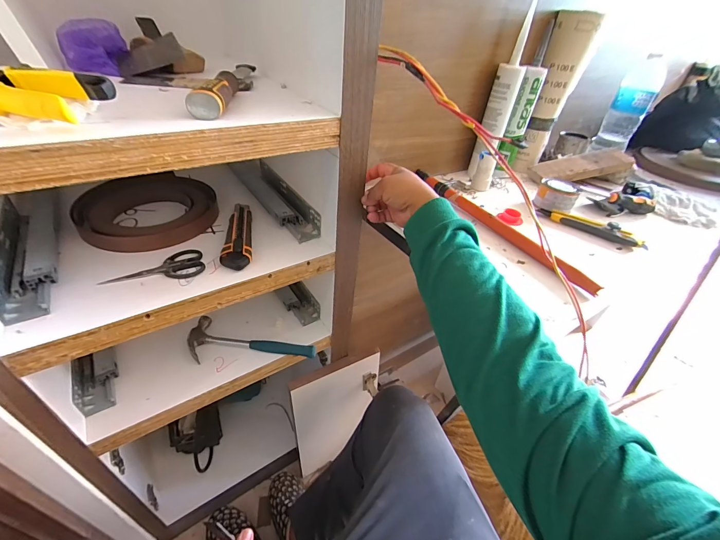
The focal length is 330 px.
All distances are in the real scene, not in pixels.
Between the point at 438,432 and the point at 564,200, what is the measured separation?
0.48 meters

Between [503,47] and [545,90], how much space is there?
6.10 inches

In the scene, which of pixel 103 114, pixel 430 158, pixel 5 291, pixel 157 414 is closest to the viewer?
pixel 103 114

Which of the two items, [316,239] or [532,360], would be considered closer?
[532,360]

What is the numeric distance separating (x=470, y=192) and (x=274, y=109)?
409 millimetres

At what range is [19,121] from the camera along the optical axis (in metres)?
0.31

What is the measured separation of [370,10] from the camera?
0.37m

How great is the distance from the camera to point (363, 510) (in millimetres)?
501

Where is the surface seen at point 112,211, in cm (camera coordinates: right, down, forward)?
(-42.3, -10.0, 56.5)

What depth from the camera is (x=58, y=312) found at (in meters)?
0.41

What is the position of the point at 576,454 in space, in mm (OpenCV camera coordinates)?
(143, 123, 219)

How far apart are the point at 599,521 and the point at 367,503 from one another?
40.2 cm

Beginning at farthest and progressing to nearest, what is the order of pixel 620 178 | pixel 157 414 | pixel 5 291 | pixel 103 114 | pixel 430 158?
pixel 620 178
pixel 430 158
pixel 157 414
pixel 5 291
pixel 103 114

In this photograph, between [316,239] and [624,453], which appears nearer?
[624,453]

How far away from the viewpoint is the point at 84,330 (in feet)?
1.30

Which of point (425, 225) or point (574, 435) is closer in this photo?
point (574, 435)

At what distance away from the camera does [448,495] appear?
0.50m

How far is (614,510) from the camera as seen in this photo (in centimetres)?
19.0

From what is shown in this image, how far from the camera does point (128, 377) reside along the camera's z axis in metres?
0.57

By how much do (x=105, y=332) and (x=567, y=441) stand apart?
49.6cm

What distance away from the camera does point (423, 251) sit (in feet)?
1.35

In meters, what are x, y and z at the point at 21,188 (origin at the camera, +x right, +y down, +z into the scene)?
(-0.299, -0.072, 0.291)

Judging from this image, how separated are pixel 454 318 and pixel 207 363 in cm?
48.7
